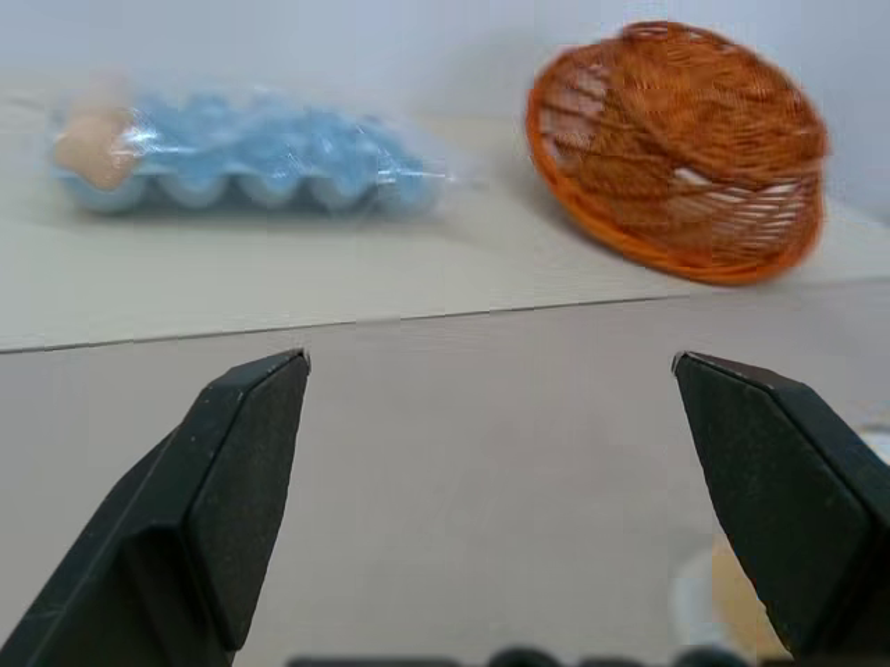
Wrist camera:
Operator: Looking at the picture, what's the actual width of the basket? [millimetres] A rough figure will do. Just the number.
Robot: 249
